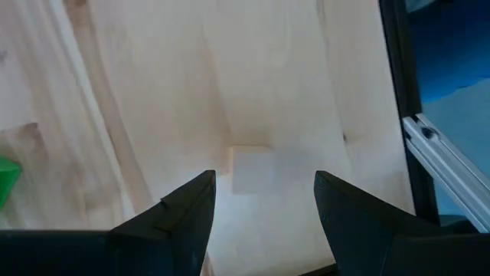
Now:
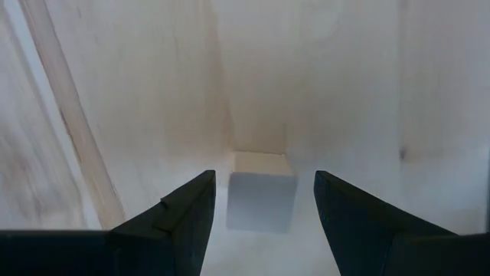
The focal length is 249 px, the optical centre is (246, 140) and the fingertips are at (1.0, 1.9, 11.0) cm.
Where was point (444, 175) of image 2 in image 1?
[375, 150]
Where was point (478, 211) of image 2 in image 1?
[402, 173]
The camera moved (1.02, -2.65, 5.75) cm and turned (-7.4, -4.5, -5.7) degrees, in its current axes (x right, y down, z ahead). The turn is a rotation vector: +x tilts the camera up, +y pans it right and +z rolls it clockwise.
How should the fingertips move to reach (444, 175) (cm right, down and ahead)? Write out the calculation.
Same point in image 1: (375, 150)
Lens distortion: small
Without the rotation = (375, 150) rotated by (7.4, 4.5, 5.7) degrees = (401, 132)
Disparity in x = 401 - 444 = -43 px
Pixels from centre = 401 - 246 = 155 px
Depth = (focal length * move right - pixels from centre * move ahead) / disparity = (249 * 1.02 - 155 * 5.75) / (-43) = (253.98 - 891.25) / (-43) = -637.27 / (-43) = 14.8 cm
Right of the camera = (x - centre x) * depth / focal length = (444 - 246) * 14.8 / 249 = 11.8 cm
Down from the camera = (y - centre y) * depth / focal length = (175 - 140) * 14.8 / 249 = 2.1 cm
From the fingertips = (right, down, depth) - fingertips = (11.8, 2.1, 14.8) - (1.0, 1.9, 11.0) = (10.8, 0.2, 3.8) cm
Is that point where the fingertips would close? no
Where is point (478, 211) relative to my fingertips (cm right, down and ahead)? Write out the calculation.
Same point in image 1: (402, 173)
Lens distortion: small
Without the rotation = (402, 173) rotated by (7.4, 4.5, 5.7) degrees = (426, 158)
Disparity in y = 158 - 211 = -53 px
Pixels from centre = 158 - 140 = 18 px
Depth = (focal length * move down - pixels from centre * move ahead) / disparity = (249 * (-2.65) - 18 * 5.75) / (-53) = (-659.85 - 103.5) / (-53) = -763.35 / (-53) = 14.4 cm
Right of the camera ≈ 13.6 cm
Down from the camera ≈ 4.2 cm
From the fingertips = (right, down, depth) - fingertips = (13.6, 4.2, 14.4) - (1.0, 1.9, 11.0) = (12.6, 2.3, 3.4) cm
Is that point where the fingertips would close? no
